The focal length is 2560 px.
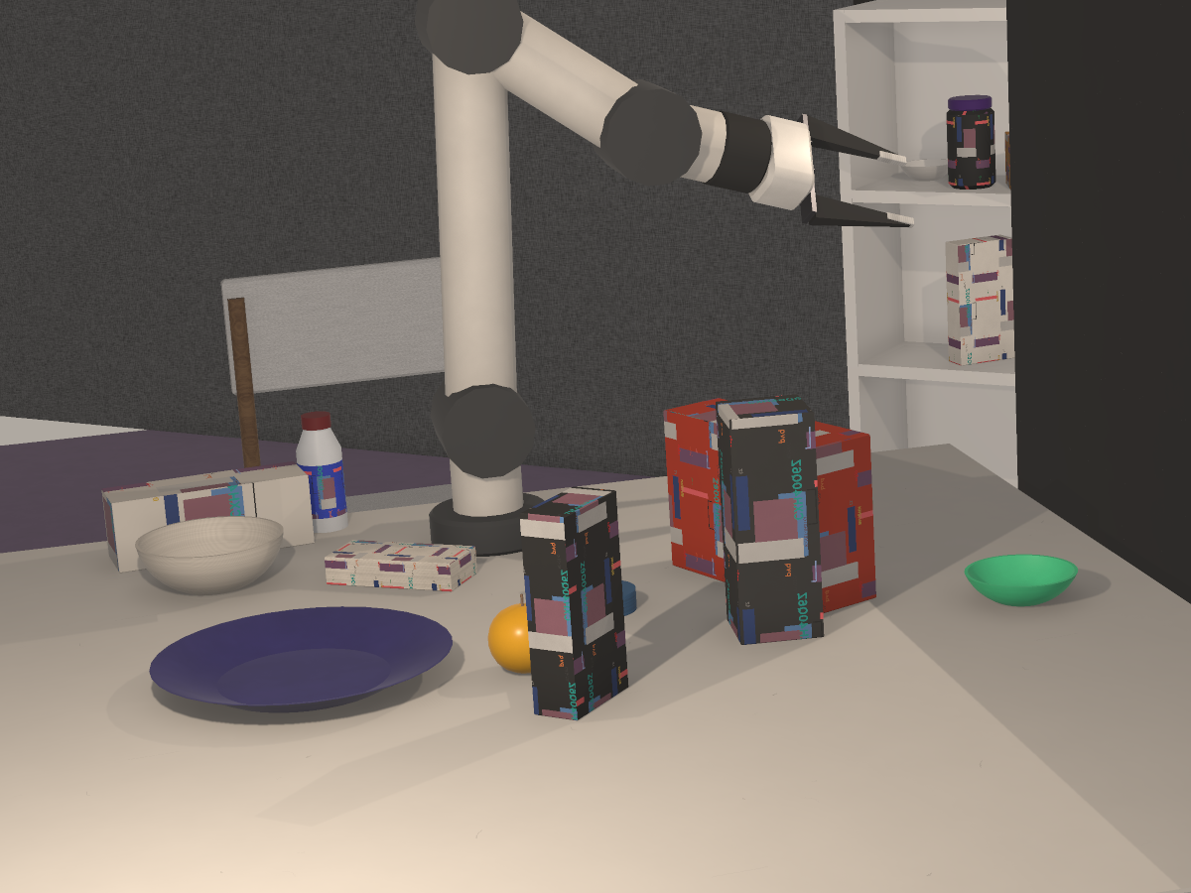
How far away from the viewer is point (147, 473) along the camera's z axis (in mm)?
6447

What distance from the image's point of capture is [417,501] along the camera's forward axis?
13.942ft

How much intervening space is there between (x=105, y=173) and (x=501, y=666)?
487.4 cm

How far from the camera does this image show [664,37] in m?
5.799

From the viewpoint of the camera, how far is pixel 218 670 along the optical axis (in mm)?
2192

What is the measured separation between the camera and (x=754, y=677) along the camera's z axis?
2.106 m

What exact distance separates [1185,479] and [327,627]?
0.814 metres

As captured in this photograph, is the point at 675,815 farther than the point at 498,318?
No

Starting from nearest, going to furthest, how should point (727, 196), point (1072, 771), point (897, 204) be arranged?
1. point (1072, 771)
2. point (897, 204)
3. point (727, 196)

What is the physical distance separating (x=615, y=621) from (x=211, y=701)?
33.8 centimetres

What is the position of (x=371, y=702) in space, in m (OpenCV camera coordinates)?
(-0.184, 0.211, 2.104)

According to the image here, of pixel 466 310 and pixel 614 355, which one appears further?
pixel 614 355

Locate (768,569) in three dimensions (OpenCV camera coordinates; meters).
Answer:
(0.147, 0.104, 2.173)

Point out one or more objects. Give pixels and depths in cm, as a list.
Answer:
- box [207, 499]: 253.4 cm
- plate [301, 658]: 221.5 cm

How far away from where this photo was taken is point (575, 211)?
237.71 inches

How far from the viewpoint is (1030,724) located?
6.432 feet

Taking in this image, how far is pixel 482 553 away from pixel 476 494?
0.059 metres

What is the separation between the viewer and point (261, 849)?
5.963ft
